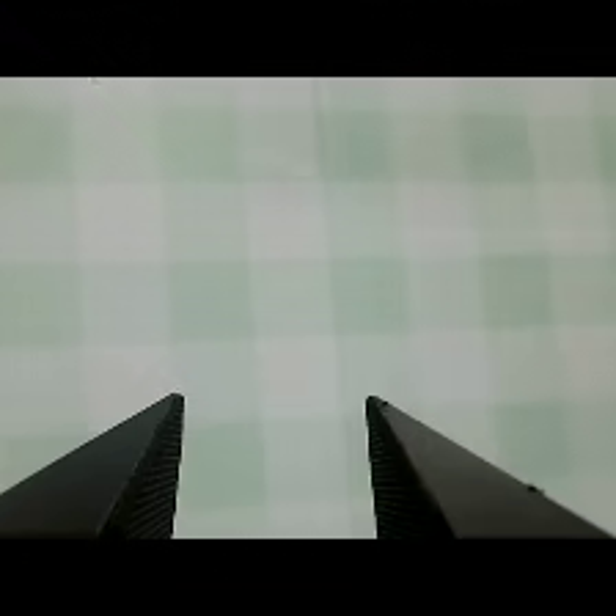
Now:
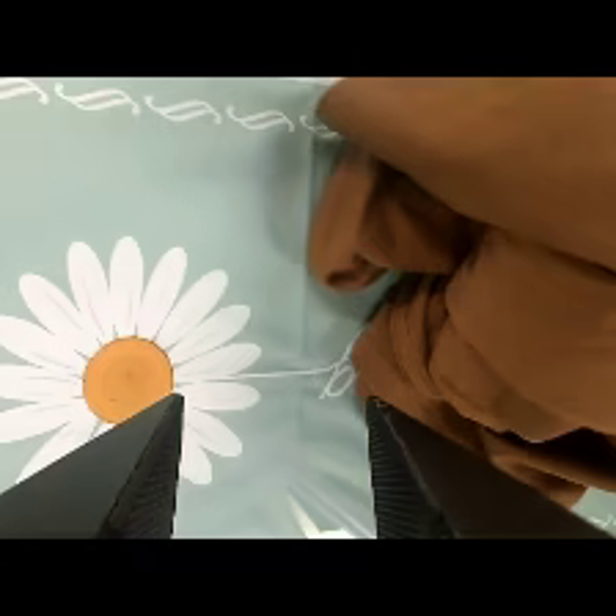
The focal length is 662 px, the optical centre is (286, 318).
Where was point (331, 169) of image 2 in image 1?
out of view
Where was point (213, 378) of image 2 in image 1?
out of view
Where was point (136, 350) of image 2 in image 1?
out of view
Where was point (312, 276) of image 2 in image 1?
out of view
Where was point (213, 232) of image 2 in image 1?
out of view
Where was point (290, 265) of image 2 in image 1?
out of view
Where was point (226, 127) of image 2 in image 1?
out of view
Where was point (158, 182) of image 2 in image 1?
out of view
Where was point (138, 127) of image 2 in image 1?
out of view
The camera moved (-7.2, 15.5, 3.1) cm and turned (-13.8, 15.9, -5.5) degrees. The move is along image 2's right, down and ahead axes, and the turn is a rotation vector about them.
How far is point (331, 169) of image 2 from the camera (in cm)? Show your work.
In image 1: out of view, so can't triangulate
Depth by eye ≈ 30.5 cm
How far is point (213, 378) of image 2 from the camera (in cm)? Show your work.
In image 1: out of view, so can't triangulate
Depth by eye ≈ 29.5 cm
